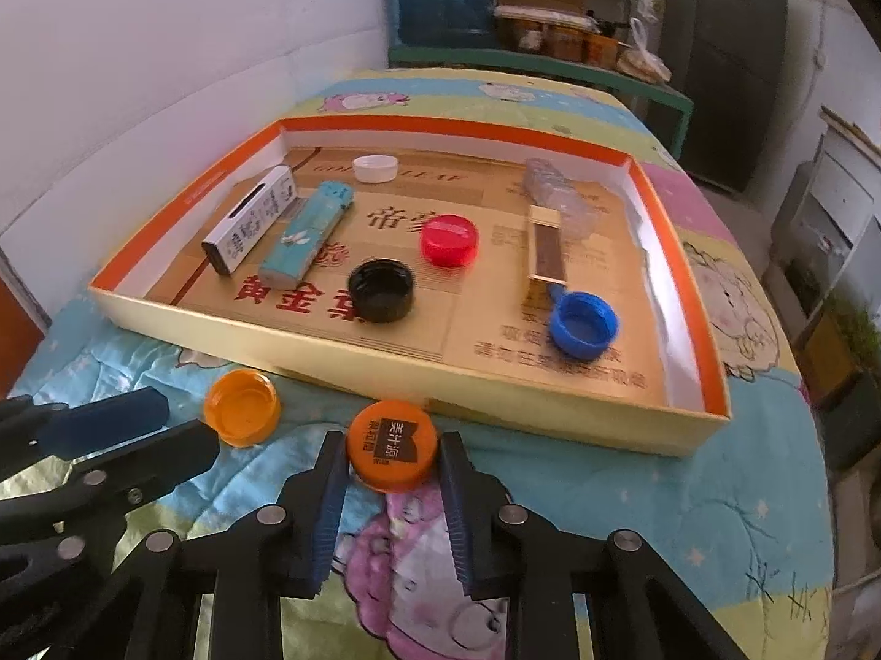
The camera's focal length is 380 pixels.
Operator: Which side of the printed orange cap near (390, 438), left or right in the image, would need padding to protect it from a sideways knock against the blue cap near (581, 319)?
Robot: right
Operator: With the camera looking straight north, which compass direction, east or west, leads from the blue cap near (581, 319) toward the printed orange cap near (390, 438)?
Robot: west
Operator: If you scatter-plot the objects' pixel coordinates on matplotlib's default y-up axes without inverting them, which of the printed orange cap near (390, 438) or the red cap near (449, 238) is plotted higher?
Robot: the printed orange cap
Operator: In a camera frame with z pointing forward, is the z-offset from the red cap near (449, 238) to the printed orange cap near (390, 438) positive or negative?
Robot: negative
